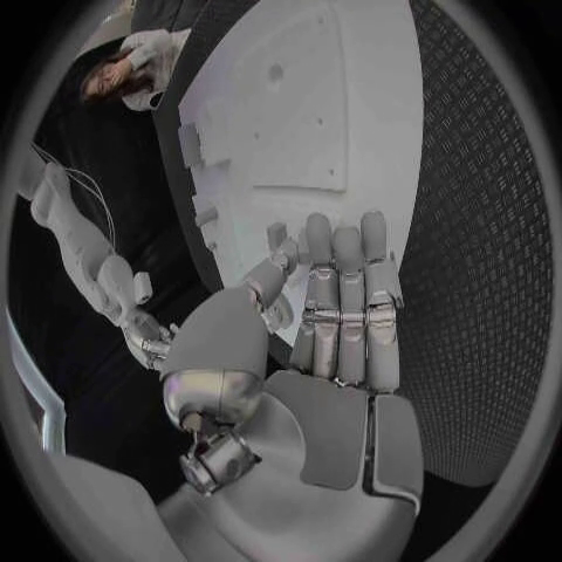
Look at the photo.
Input: Compute the norm of the vector from pixel (402, 224) to pixel (231, 213). Answer in centimetres. Leave out the unit.
Output: 21.2
Input: For the log: distance between pixel (251, 114) and pixel (283, 328) in centimetres? Leave out the unit.
Output: 23.2
Input: what is distance of pixel (231, 235) to the camera
Answer in centimetres. Leave out the unit.
Output: 24.2
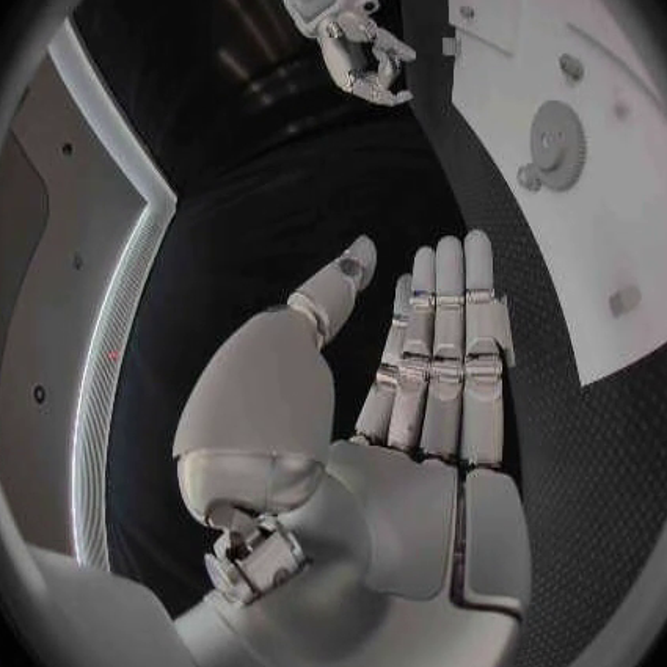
Input: Compute the norm of the vector from pixel (215, 280) to pixel (207, 217). Answer in centimetres. Leave out the unit.
Output: 47.3
Input: For the log: distance between pixel (223, 314) and pixel (248, 283) in centimetres? Leave out the unit.
Output: 14.6
Input: what is distance of pixel (220, 179) to the camera
Answer in centimetres. Leave out the unit.
Output: 117.8
